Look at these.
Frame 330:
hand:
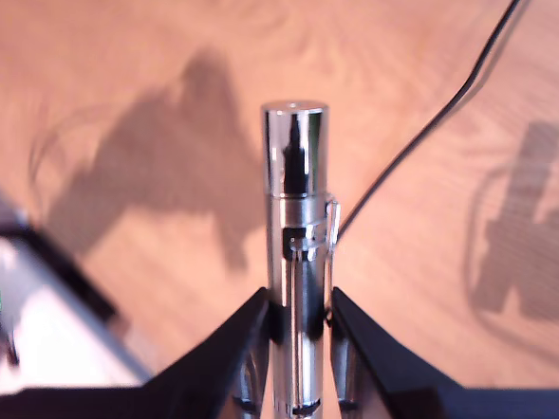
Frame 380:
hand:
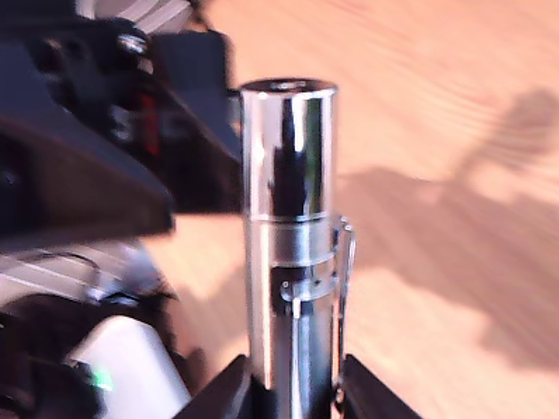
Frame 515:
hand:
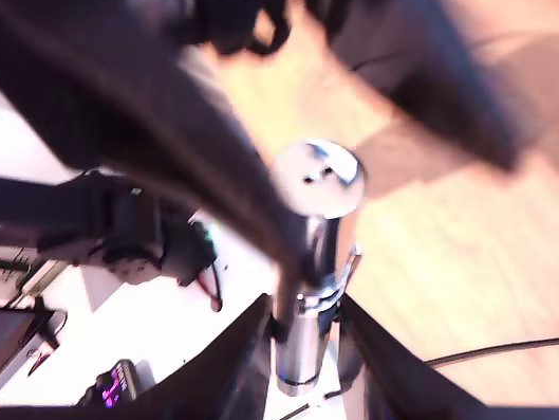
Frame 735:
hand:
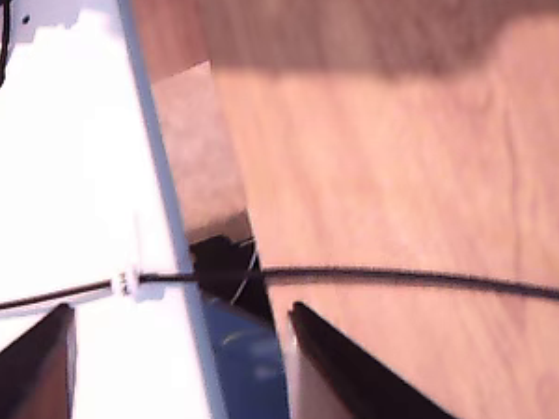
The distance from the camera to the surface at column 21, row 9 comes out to 18.3 inches.
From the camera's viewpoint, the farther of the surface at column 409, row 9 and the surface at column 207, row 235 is the surface at column 207, row 235.
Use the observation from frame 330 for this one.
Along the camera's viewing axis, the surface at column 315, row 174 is 4.1 inches out.
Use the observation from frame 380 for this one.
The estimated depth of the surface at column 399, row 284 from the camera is 17.1 inches.
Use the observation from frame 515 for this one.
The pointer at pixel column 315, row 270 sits 3.8 inches from the camera.
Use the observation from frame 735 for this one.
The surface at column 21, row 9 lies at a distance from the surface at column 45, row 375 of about 15.8 inches.
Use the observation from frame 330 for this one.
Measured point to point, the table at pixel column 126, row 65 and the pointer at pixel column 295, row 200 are 14.0 inches apart.
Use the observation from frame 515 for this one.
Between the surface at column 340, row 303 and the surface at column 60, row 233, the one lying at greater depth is the surface at column 60, row 233.
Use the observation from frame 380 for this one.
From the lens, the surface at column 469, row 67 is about 18.4 inches away.
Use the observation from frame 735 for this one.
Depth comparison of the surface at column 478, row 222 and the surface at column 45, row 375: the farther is the surface at column 478, row 222.
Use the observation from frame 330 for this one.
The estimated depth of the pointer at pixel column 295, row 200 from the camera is 4.2 inches.
